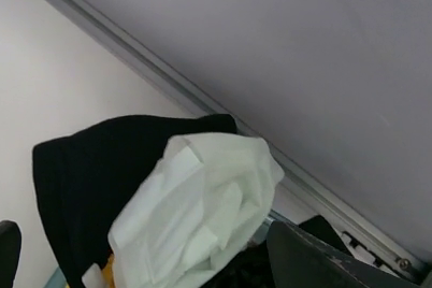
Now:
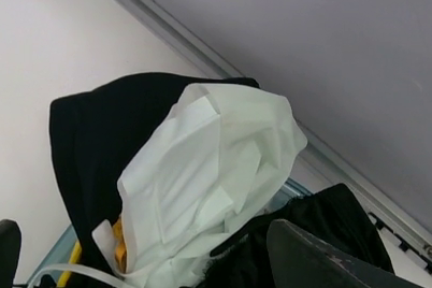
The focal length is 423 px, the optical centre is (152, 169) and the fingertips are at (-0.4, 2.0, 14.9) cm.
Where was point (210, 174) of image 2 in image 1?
[195, 216]
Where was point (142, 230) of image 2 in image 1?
[133, 275]
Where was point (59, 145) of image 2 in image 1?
[44, 192]
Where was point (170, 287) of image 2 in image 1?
out of view
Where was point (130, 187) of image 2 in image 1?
[121, 241]
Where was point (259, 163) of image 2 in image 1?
[241, 202]
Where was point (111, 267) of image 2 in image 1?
out of view
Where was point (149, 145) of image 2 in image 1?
[138, 198]
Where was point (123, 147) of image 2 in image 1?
[109, 193]
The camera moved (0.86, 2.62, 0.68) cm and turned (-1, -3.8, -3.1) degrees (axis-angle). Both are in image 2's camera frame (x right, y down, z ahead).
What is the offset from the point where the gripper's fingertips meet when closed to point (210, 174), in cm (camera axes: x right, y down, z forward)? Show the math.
Same point in image 1: (195, 216)
Lens distortion: small
With the camera's turn undone = (195, 216) rotated by (1, 3.8, 3.1) degrees = (221, 212)
Disparity in y = 212 - 174 = 38 px
Pixels from centre = 212 - 169 = 43 px
Depth = (focal length * move down - pixels from centre * move ahead) / disparity = (423 * 2.62 - 43 * 0.68) / 38 = (1108.26 - 29.24) / 38 = 1079.02 / 38 = 28.4 cm
Right of the camera = (x - centre x) * depth / focal length = (210 - 152) * 28.4 / 423 = 3.9 cm
Down from the camera = (y - centre y) * depth / focal length = (174 - 169) * 28.4 / 423 = 0.3 cm
From the fingertips = (right, down, depth) - fingertips = (3.9, 0.3, 28.4) - (-0.4, 2.0, 14.9) = (4.3, -1.7, 13.5) cm
Between the fingers? no
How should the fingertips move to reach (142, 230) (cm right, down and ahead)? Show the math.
Same point in image 1: (133, 275)
Lens distortion: small
With the camera's turn undone = (133, 275) rotated by (1, 3.8, 3.1) degrees = (156, 267)
Disparity in y = 267 - 230 = 37 px
Pixels from centre = 267 - 169 = 98 px
Depth = (focal length * move down - pixels from centre * move ahead) / disparity = (423 * 2.62 - 98 * 0.68) / 37 = (1108.26 - 66.64) / 37 = 1041.62 / 37 = 28.2 cm
Right of the camera = (x - centre x) * depth / focal length = (142 - 152) * 28.2 / 423 = -0.7 cm
Down from the camera = (y - centre y) * depth / focal length = (230 - 169) * 28.2 / 423 = 4.1 cm
From the fingertips = (right, down, depth) - fingertips = (-0.7, 4.1, 28.2) - (-0.4, 2.0, 14.9) = (-0.3, 2.1, 13.3) cm
Between the fingers? no
